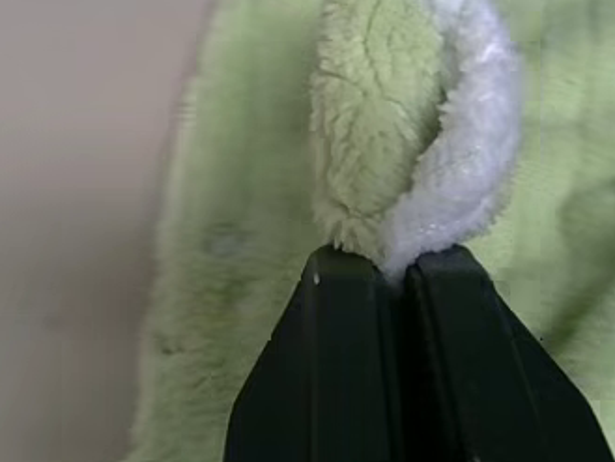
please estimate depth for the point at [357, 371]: 0.067 metres
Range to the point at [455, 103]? 0.088 metres
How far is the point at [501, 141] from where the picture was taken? 0.086 metres
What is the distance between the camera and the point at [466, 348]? 0.069 metres
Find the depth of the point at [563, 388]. 0.067 metres
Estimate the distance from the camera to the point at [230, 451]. 0.065 metres
